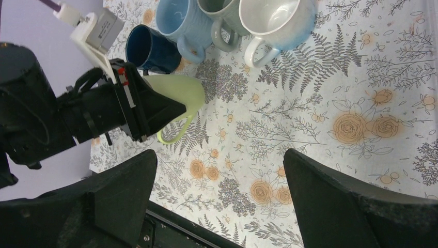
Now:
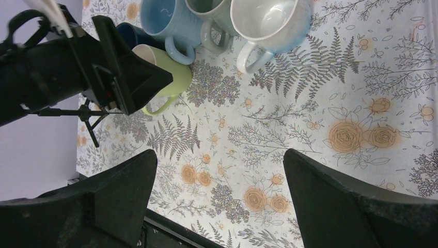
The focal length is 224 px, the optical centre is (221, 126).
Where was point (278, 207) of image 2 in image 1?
[284, 199]
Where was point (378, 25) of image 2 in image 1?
[379, 20]
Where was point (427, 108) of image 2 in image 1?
[429, 98]
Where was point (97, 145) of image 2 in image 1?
[110, 144]
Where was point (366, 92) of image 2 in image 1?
[369, 84]
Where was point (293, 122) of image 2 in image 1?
[299, 115]
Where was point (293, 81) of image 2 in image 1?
[298, 76]
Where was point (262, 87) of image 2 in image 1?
[269, 82]
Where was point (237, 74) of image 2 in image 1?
[245, 71]
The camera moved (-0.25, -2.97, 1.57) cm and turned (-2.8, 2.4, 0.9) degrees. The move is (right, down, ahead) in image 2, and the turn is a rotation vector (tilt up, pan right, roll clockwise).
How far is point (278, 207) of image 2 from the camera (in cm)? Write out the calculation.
Same point in image 1: (284, 199)
Lens distortion: small
Corrected for the turn = (284, 199) rotated by (2.8, -2.4, -0.9) degrees = (274, 185)
Shift in y = 185 - 207 = -22 px
Pixels from centre = 185 - 126 = 59 px
Depth = (focal length * move down - pixels from centre * move ahead) / shift = (224 * (-2.97) - 59 * 1.57) / (-22) = (-665.28 - 92.63) / (-22) = -757.91 / (-22) = 34.5 cm
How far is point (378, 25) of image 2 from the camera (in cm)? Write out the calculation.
Same point in image 1: (379, 20)
Lens distortion: small
Corrected for the turn = (379, 20) rotated by (2.8, -2.4, -0.9) degrees = (367, 7)
Shift in y = 7 - 25 = -18 px
Pixels from centre = 7 - 126 = -119 px
Depth = (focal length * move down - pixels from centre * move ahead) / shift = (224 * (-2.97) - (-119) * 1.57) / (-18) = (-665.28 - (-186.83)) / (-18) = -478.45 / (-18) = 26.6 cm
